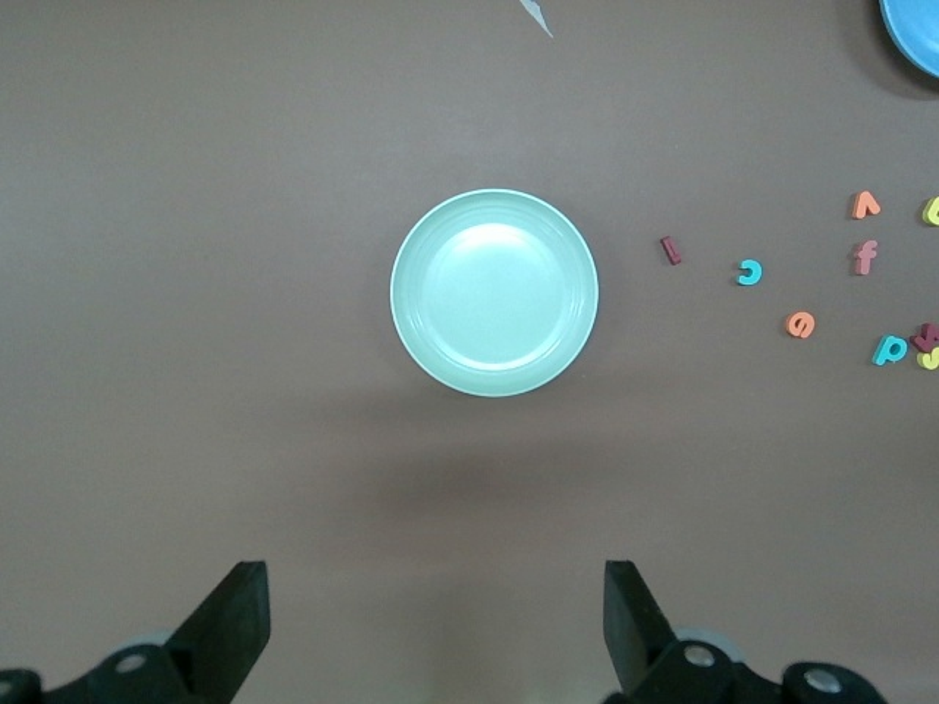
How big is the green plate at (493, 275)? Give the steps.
True size ≈ 19.5 cm
Opposite edges: (494, 189), (494, 395)
Size in the image = 395 - 189 = 206 px
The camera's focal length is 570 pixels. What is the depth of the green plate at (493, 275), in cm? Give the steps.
Depth = focal length * true size / size in the image = 570 * 19.5 / 206 = 54.0 cm
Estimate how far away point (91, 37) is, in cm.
52.6
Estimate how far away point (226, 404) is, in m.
0.58
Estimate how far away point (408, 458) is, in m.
0.59
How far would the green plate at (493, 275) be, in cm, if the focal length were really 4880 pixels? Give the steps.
Depth = focal length * true size / size in the image = 4880 * 19.5 / 206 = 461.9 cm
